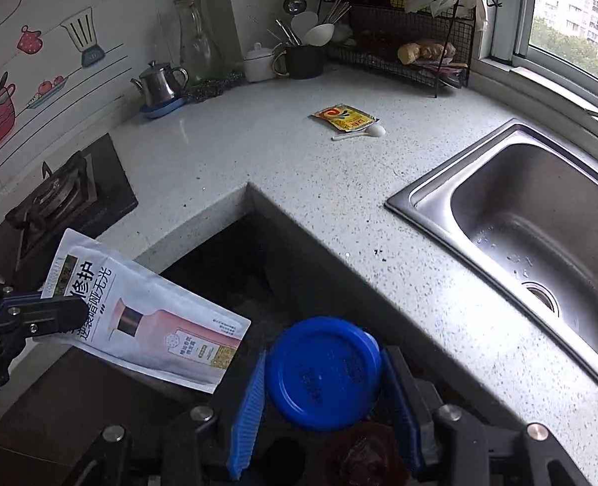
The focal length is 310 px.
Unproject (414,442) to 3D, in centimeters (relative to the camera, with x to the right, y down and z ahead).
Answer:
(2.8, 4.9, 6.0)

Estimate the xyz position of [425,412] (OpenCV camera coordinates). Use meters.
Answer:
(0.034, 0.045, 0.067)

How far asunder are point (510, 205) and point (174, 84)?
778 mm

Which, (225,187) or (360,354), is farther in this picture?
(225,187)

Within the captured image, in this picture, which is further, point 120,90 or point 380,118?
point 120,90

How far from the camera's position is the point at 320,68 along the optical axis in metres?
0.623

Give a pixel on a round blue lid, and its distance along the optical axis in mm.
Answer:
(322, 372), 99 mm

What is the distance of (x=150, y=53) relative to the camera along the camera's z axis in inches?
24.37

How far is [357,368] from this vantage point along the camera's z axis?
3.86 inches

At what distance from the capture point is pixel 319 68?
62.3cm

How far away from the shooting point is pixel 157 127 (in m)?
0.580

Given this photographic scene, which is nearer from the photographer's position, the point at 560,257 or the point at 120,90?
the point at 560,257

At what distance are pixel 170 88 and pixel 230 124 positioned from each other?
0.800 feet

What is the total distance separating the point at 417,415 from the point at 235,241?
27.05 inches

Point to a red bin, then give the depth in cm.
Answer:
(365, 470), 67.4 cm

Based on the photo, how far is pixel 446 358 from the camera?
0.215 m

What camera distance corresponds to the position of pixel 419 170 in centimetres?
36.3

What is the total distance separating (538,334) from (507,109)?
0.517 meters

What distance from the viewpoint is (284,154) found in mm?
420
